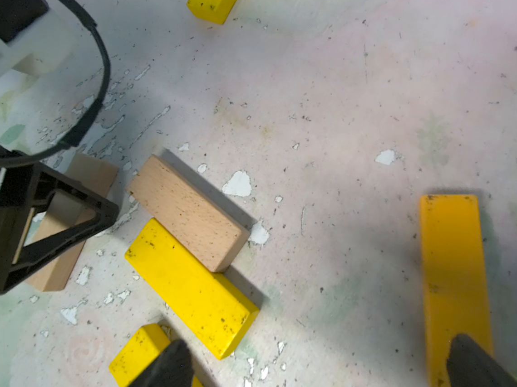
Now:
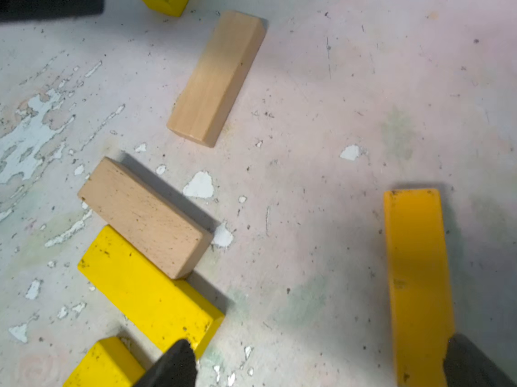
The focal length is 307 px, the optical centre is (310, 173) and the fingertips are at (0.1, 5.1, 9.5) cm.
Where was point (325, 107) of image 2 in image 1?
[361, 112]
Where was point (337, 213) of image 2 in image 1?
[371, 216]
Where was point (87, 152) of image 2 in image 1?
[135, 150]
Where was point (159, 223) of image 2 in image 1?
[200, 218]
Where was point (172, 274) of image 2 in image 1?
[212, 267]
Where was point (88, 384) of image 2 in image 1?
[132, 366]
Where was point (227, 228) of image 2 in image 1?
[263, 226]
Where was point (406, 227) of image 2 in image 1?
[441, 233]
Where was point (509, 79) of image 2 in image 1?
out of view
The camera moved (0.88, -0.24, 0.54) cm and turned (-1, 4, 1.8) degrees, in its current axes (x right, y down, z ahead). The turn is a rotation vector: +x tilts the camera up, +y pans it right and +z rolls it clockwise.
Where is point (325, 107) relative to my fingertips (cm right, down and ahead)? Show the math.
Same point in image 1: (361, 112)
Lens distortion: small
Corrected for the turn = (361, 112) rotated by (1, -4, -1.8) degrees = (337, 106)
Shift in x = 337 − 325 = 12 px
Pixels from centre = 337 − 310 = 27 px
Depth = (focal length × move right − pixels from centre × move ahead) / shift = (307 × 0.88 − 27 × 0.54) / 12 = (270.16 − 14.58) / 12 = 255.58 / 12 = 21.3 cm
Right of the camera ≈ 1.0 cm
Down from the camera ≈ -4.3 cm
Offset = (right, down, depth) − fingertips = (1.0, -4.3, 21.3) − (0.1, 5.1, 9.5) = (0.9, -9.4, 11.8) cm
Would closing now pinch that exact spot? no
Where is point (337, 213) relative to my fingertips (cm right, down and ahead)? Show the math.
Same point in image 1: (371, 216)
Lens distortion: small
Corrected for the turn = (371, 216) rotated by (1, -4, -1.8) degrees = (350, 209)
Shift in x = 350 − 337 = 13 px
Pixels from centre = 350 − 310 = 40 px
Depth = (focal length × move right − pixels from centre × move ahead) / shift = (307 × 0.88 − 40 × 0.54) / 13 = (270.16 − 21.6) / 13 = 248.56 / 13 = 19.1 cm
Right of the camera ≈ 1.7 cm
Down from the camera ≈ 2.3 cm
Offset = (right, down, depth) − fingertips = (1.7, 2.3, 19.1) − (0.1, 5.1, 9.5) = (1.6, -2.8, 9.6) cm
Would closing now pinch that exact spot? no
